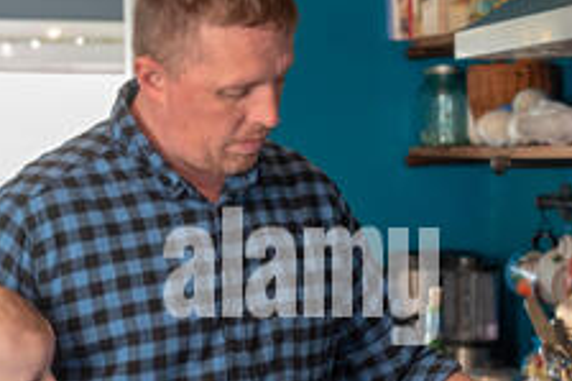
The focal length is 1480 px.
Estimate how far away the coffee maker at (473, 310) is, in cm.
377.0
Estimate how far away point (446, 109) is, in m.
3.715
